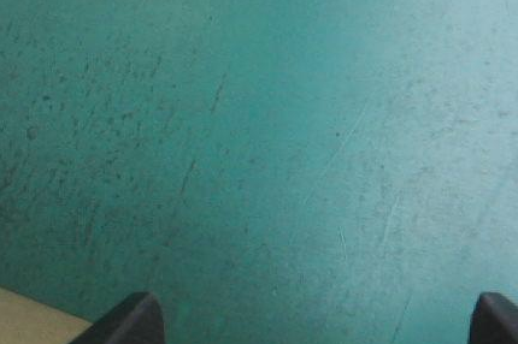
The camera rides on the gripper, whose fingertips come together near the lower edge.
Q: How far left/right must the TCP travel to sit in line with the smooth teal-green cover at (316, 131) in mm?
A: right 4
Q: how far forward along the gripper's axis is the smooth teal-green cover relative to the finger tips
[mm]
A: 219
